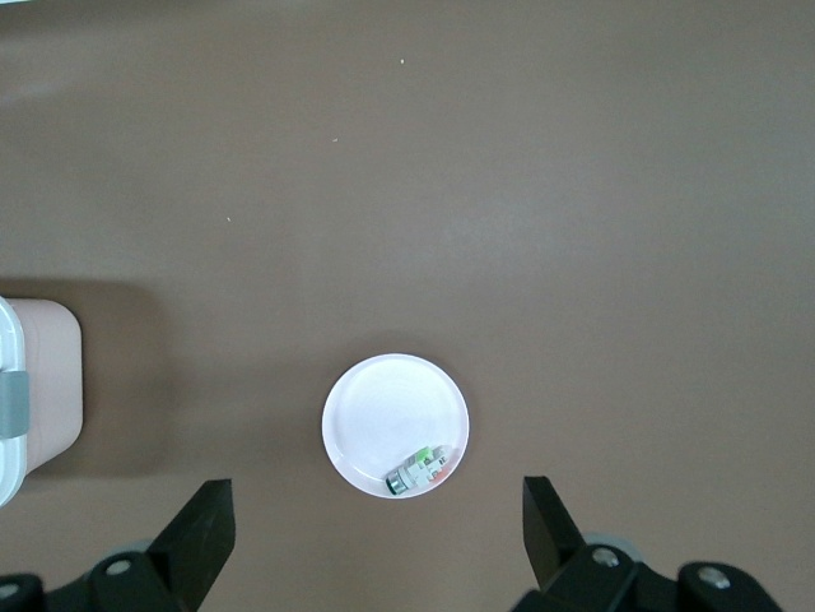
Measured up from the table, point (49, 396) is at 84 mm.
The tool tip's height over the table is 465 mm.
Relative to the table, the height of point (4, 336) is 148 mm.
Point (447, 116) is 0 mm above the table.
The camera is 626 mm above the table.
